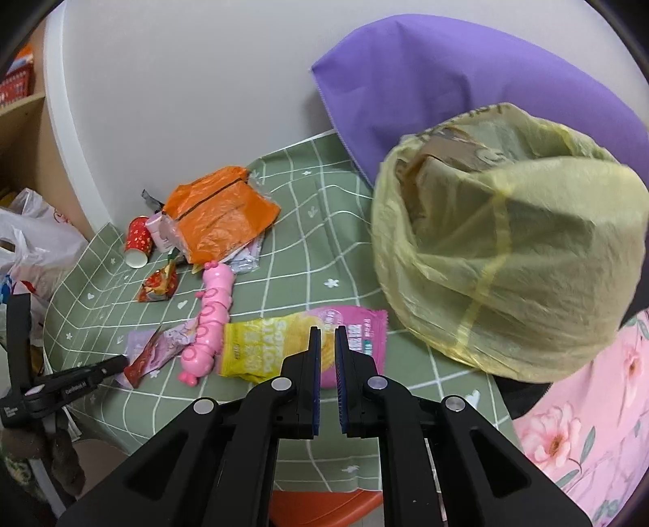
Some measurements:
Prompt: Tell which is farther away: the surface at (158, 191) or the surface at (277, 73). Reply in plain English.
Response: Between the surface at (158, 191) and the surface at (277, 73), the one lying at greater depth is the surface at (158, 191).

Prompt: The surface at (409, 132) — depth? Measure in meters. Reply in plain English.
Response: As far as I can tell, the surface at (409, 132) is 0.290 m from the camera.

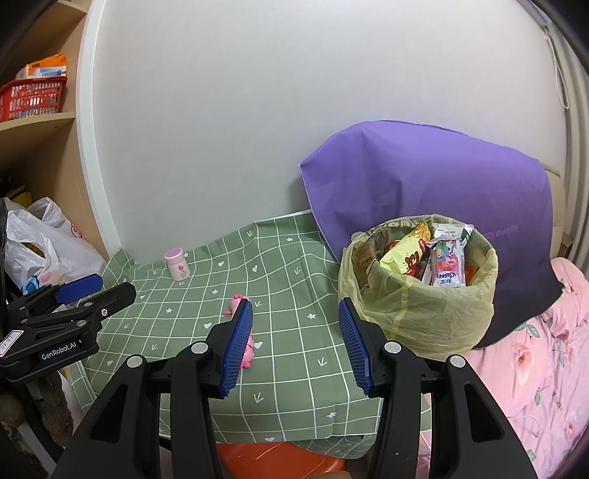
Prompt: Tell which is farther away: the surface at (277, 264) or the surface at (328, 411). Reply in plain English.
Response: Between the surface at (277, 264) and the surface at (328, 411), the one lying at greater depth is the surface at (277, 264).

Prompt: The surface at (287, 153) — depth? Measure in meters. Reply in plain English.
Response: As far as I can tell, the surface at (287, 153) is 0.491 m from the camera.

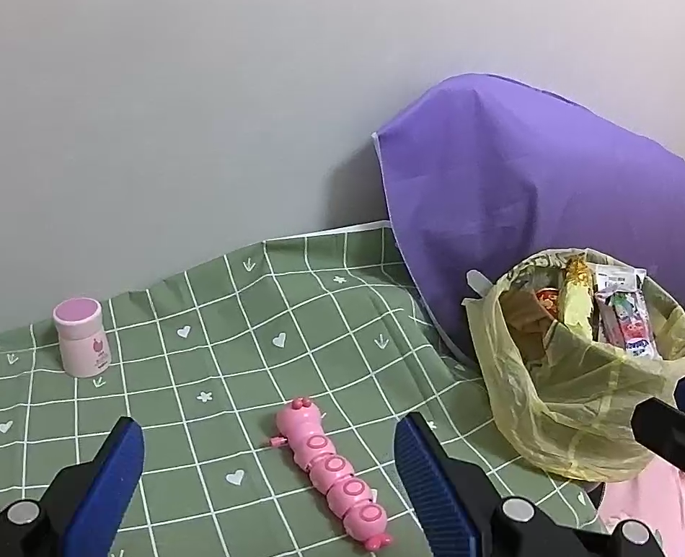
Prompt: Tell which is farther away: the surface at (400, 340) or the surface at (513, 158). Reply in plain English.
Response: Between the surface at (400, 340) and the surface at (513, 158), the one lying at greater depth is the surface at (513, 158).

Prompt: The surface at (564, 182) — depth? Measure in meters. Reply in plain English.
Response: As far as I can tell, the surface at (564, 182) is 0.542 m from the camera.

